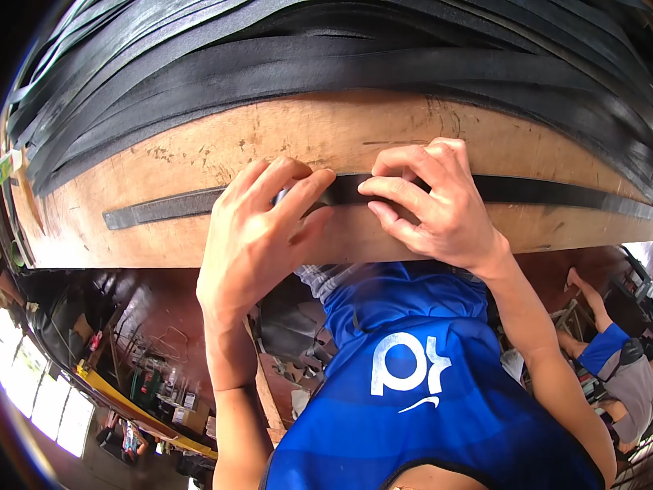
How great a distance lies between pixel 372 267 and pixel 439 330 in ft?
0.530

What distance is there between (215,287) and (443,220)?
7.14 inches

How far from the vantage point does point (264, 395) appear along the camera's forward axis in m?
0.969

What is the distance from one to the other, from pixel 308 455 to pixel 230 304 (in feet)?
0.509

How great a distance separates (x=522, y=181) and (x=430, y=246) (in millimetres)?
141

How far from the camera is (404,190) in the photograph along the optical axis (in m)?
0.179

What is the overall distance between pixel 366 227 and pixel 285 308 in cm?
113.5

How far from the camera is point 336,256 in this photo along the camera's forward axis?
0.281 m

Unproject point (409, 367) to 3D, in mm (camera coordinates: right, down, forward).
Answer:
(97, 151, 269)

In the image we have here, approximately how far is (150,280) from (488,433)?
2003mm

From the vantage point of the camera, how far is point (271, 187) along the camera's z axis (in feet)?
0.554

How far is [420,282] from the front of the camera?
384 mm

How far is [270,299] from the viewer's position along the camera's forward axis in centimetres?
131.0

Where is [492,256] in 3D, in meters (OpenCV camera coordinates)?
(0.159, 0.011, 0.203)

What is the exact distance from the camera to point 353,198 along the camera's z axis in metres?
0.234

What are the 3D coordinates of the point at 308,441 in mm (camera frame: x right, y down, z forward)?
(-25, 186, 185)

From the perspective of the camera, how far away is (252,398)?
1.002 feet

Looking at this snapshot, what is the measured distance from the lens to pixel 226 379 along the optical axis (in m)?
0.278
